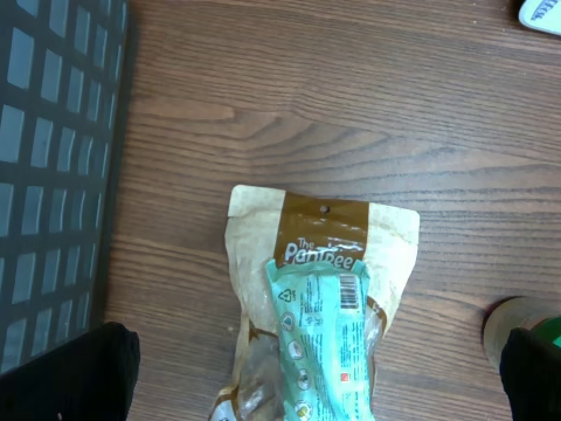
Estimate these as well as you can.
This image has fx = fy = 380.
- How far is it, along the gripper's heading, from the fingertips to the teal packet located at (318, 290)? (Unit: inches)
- 5.7 in
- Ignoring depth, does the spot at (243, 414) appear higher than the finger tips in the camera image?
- no
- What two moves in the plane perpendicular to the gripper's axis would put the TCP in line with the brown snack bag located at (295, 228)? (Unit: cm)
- left 1.5 cm and down 6.8 cm
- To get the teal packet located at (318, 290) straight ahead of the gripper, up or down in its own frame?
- down
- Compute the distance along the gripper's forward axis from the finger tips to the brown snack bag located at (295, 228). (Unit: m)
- 0.186 m
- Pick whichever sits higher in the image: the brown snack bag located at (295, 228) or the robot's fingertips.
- the brown snack bag located at (295, 228)
